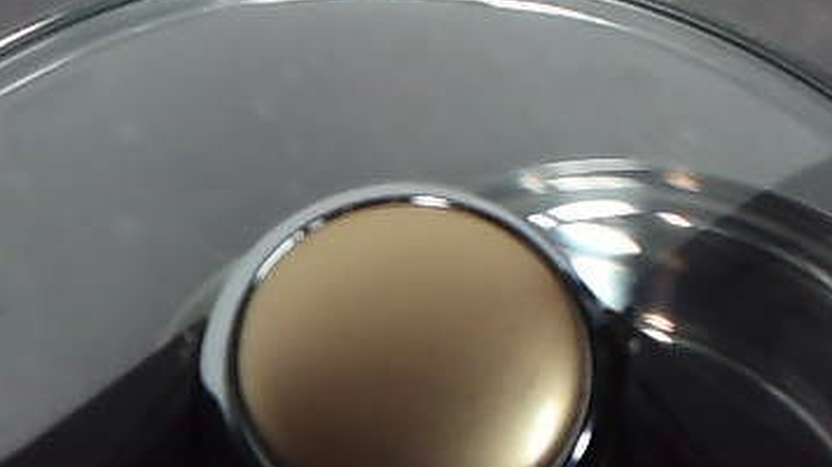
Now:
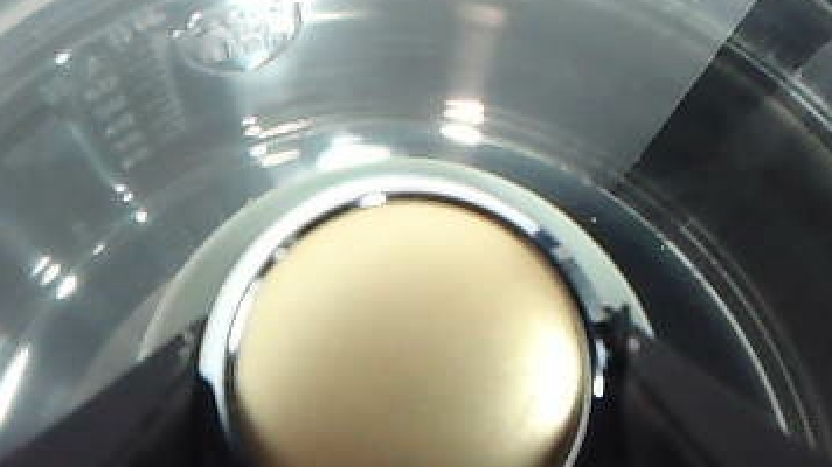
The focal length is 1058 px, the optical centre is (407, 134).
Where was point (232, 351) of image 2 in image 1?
moved
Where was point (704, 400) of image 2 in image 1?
on the gripper
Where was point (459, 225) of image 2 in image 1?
moved
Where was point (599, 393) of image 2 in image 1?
moved
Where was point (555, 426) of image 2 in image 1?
moved
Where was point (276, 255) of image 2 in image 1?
moved
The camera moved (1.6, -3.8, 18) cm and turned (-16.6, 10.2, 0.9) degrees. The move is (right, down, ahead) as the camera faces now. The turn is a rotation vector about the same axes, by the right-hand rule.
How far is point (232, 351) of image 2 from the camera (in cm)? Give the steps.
Same point in image 1: it moved, so can't triangulate
Depth: about 11.2 cm
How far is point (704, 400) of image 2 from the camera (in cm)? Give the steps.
Same point in image 1: it moves with the camera, so can't triangulate
Depth: about 10.5 cm
